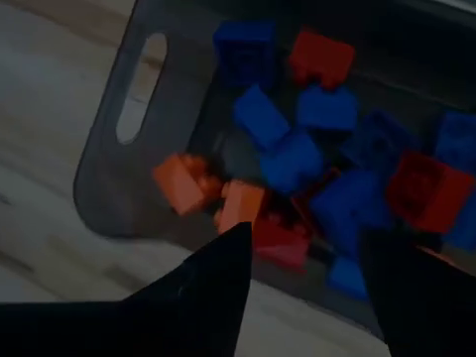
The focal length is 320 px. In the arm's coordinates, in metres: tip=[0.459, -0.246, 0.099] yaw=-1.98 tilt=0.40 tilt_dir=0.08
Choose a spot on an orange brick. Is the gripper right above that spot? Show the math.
Orange brick: pixel (190, 187)
Spot straight below the gripper: (321, 214)
Gap right in the picture ≈ -0.075 m
Gap up in the picture ≈ 0.013 m
Picture right, in the arm's axes = (cos(yaw), sin(yaw)) = (cos(-1.98), sin(-1.98)) = (-0.398, -0.917)
Picture up, in the arm's axes = (-sin(yaw), cos(yaw)) = (0.917, -0.398)
Move = gap right × picture right + gap up × picture up = -0.075 × (-0.398, -0.917) + 0.013 × (0.917, -0.398) = (0.042, 0.064) m
New position = tip + move = (0.459, -0.246) + (0.042, 0.064) = (0.501, -0.182) m
Distance to move = √(0.042² + 0.064²) = 0.077 m
Lined up (within 0.02 m)? 0.077 ≥ 0.02, so no
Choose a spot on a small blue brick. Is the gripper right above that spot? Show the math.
Small blue brick: pixel (327, 108)
Spot straight below the gripper: (321, 214)
Gap right in the picture ≈ 0.002 m
Gap up in the picture ≈ 0.056 m
Picture right, in the arm's axes = (cos(yaw), sin(yaw)) = (cos(-1.98), sin(-1.98)) = (-0.398, -0.917)
Picture up, in the arm's axes = (-sin(yaw), cos(yaw)) = (0.917, -0.398)
Move = gap right × picture right + gap up × picture up = 0.002 × (-0.398, -0.917) + 0.056 × (0.917, -0.398) = (0.051, -0.024) m
New position = tip + move = (0.459, -0.246) + (0.051, -0.024) = (0.510, -0.270) m
Distance to move = √(0.051² + (-0.024)²) = 0.056 m
Lined up (within 0.02 m)? 0.056 ≥ 0.02, so no
